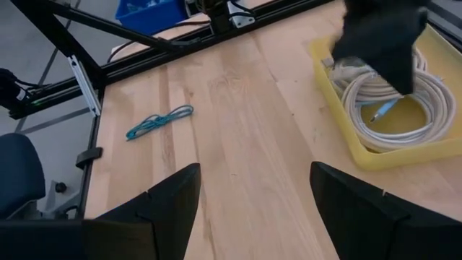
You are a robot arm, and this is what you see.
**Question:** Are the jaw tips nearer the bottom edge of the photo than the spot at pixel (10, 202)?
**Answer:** no

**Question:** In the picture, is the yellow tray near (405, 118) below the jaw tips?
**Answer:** no

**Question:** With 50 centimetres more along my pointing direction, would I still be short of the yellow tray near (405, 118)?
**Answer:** no

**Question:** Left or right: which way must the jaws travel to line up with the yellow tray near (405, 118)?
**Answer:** right

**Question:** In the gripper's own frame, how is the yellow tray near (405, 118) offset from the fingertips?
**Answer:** 26.8 centimetres to the right; 5.4 centimetres down; 26.1 centimetres forward

